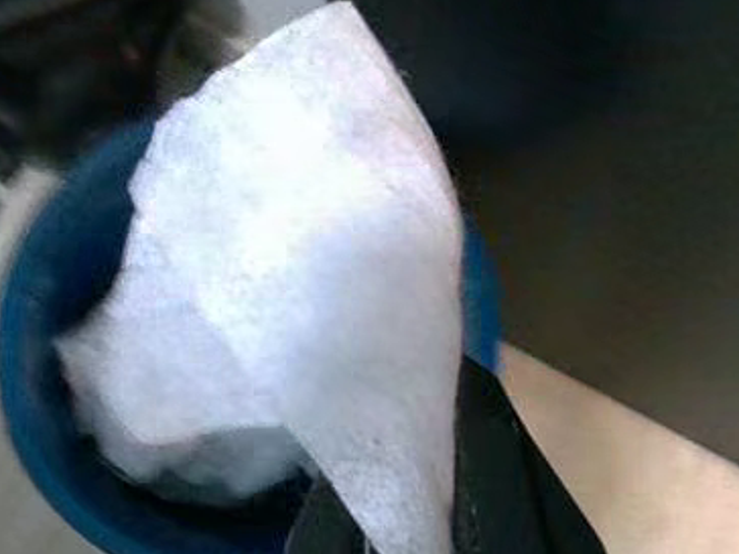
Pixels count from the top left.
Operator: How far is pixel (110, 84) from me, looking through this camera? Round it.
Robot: ~67 centimeters
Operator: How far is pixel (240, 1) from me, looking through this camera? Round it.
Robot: ~70 centimeters
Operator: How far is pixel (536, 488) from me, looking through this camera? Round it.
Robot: ~8 centimeters
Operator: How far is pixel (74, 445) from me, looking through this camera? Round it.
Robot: ~51 centimeters
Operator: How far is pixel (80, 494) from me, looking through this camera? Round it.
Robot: ~47 centimeters
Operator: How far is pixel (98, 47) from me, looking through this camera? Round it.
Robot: ~63 centimeters
